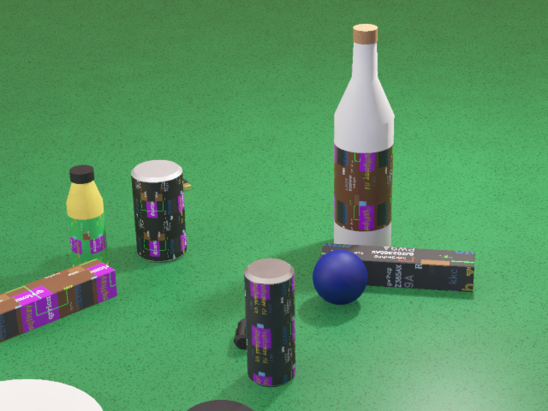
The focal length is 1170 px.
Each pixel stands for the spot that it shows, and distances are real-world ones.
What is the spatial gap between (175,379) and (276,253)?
1.039ft

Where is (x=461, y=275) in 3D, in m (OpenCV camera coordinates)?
(0.230, 0.086, 1.438)

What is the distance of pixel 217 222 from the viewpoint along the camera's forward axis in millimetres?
1639

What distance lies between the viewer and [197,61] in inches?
90.19

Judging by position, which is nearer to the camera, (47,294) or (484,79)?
(47,294)

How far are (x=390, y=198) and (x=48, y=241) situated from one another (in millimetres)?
468

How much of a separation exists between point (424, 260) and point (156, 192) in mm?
348

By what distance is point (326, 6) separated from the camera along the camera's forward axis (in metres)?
2.627

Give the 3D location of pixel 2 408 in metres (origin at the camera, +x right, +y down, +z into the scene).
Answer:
(-0.285, 0.213, 1.229)

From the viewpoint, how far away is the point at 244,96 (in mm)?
2104

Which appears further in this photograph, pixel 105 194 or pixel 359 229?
pixel 105 194

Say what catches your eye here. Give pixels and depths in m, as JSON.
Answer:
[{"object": "bottle", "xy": [363, 151], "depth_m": 1.467}]

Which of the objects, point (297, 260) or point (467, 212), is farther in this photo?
point (467, 212)

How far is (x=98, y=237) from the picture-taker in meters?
1.477

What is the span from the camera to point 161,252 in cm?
152.1

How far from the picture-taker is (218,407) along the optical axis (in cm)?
117.6

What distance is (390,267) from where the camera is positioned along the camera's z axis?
1.450 metres

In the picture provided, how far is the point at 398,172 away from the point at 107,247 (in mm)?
475
